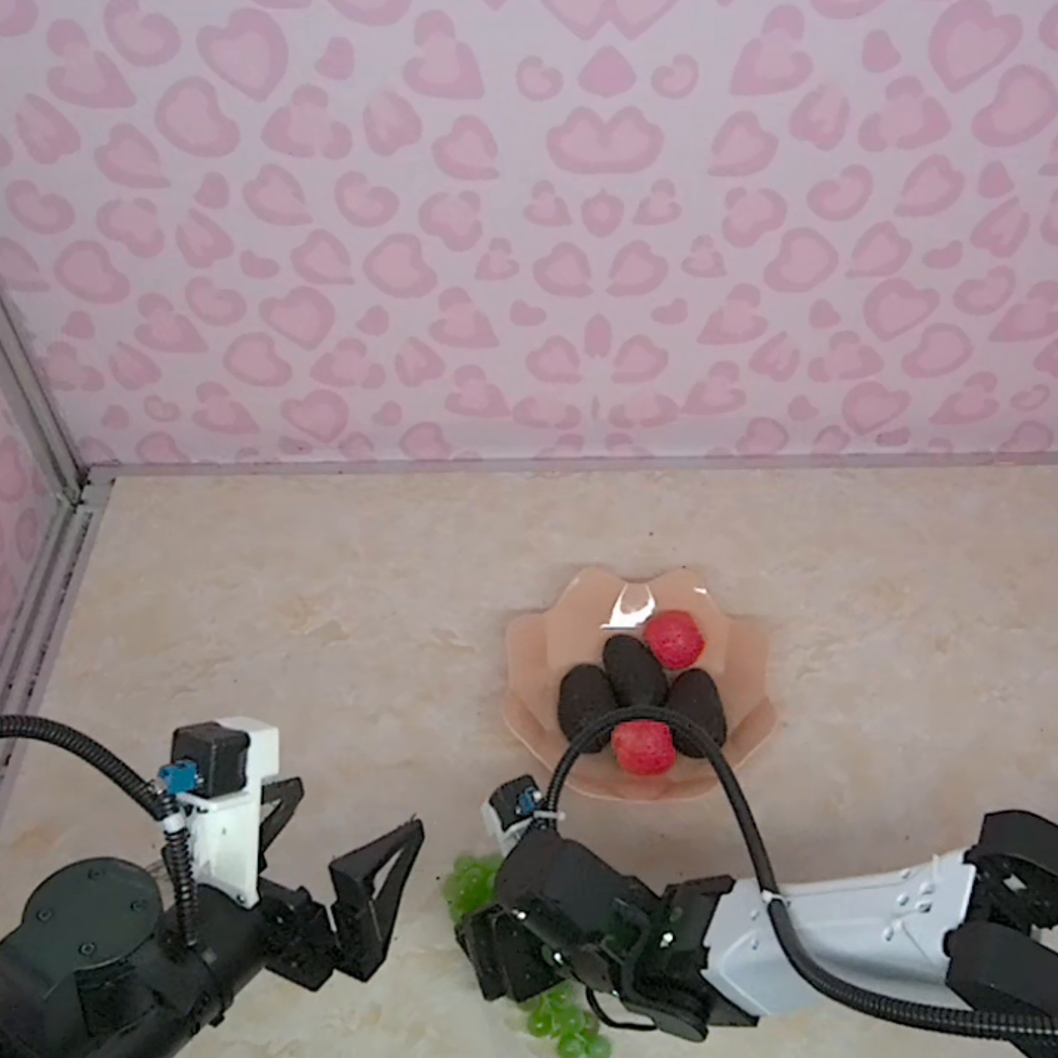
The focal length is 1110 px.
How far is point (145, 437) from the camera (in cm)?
124.3
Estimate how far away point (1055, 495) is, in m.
1.212
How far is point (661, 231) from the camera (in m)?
1.050
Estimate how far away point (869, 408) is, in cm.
121.4
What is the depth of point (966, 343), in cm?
115.0
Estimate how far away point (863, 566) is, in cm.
114.9
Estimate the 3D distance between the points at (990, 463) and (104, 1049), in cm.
107.7
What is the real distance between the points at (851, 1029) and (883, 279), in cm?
68.8
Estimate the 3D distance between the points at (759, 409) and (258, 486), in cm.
56.0
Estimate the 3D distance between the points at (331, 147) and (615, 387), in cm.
38.2
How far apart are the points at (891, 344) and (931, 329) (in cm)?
4.1
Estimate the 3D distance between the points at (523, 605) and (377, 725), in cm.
19.2
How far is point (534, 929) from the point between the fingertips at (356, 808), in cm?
14.1
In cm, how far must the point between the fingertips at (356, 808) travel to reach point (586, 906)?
15.2
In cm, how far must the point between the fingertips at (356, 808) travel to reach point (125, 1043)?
18.9
